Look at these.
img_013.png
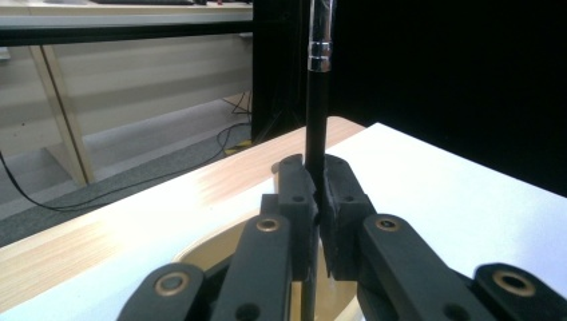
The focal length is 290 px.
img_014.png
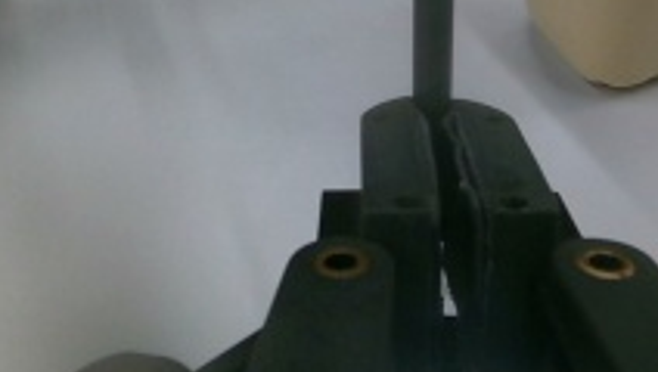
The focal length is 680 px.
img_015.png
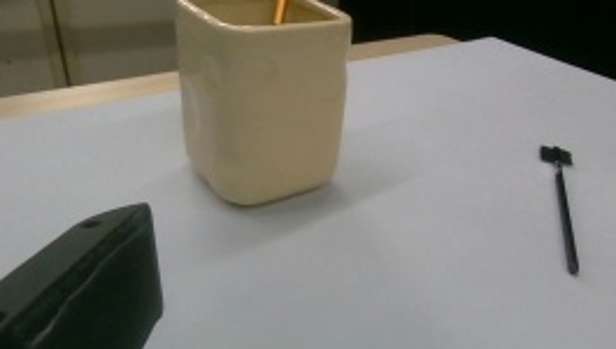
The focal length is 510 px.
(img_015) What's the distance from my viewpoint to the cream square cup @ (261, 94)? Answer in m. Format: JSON {"result_m": 0.267}
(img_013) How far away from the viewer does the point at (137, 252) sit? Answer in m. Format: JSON {"result_m": 0.275}
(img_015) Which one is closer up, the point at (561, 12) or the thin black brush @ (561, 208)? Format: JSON {"result": "thin black brush @ (561, 208)"}
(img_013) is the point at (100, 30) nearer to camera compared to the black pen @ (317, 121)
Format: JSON {"result": false}
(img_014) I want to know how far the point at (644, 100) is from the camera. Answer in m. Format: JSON {"result_m": 0.298}
